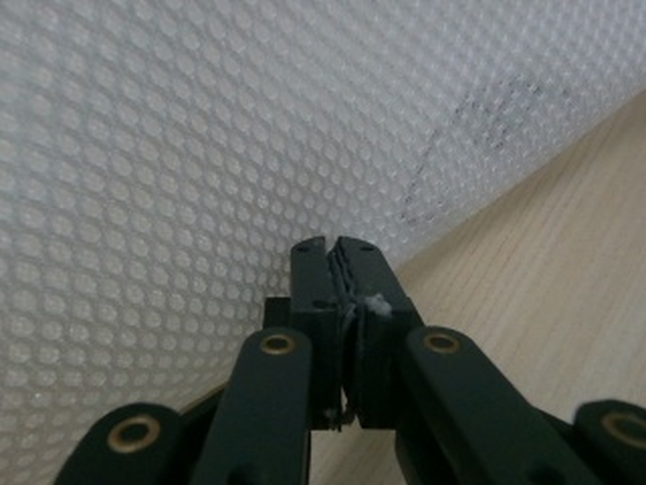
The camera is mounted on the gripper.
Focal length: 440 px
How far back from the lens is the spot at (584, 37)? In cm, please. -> It's 13.1 cm away.
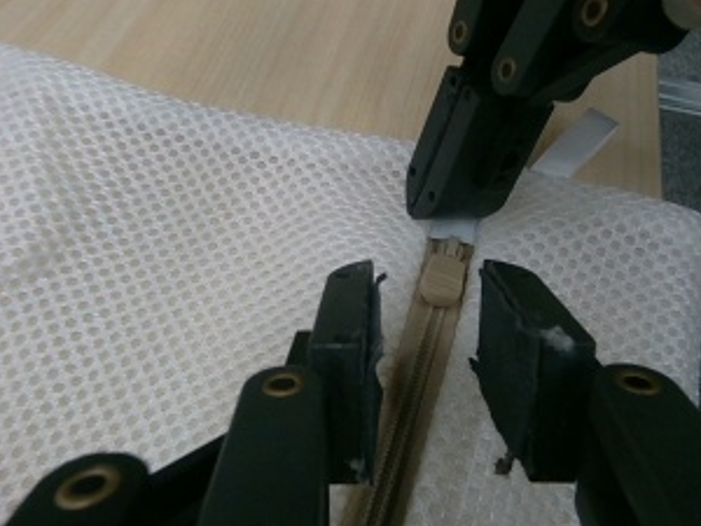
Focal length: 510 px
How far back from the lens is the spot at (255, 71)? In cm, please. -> It's 18.2 cm away.
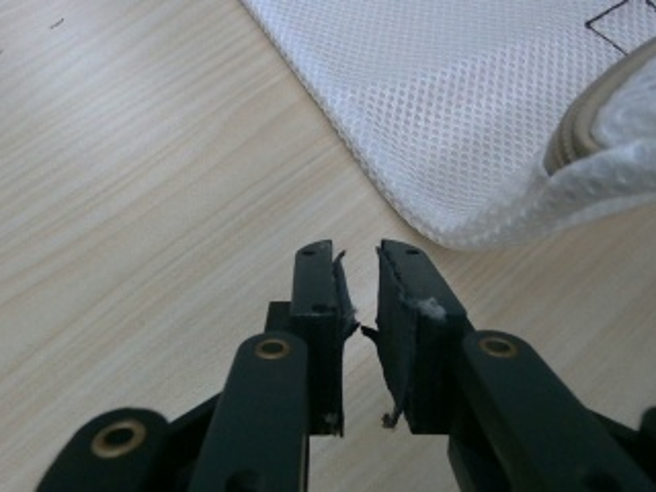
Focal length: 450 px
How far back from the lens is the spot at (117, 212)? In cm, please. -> It's 18.0 cm away.
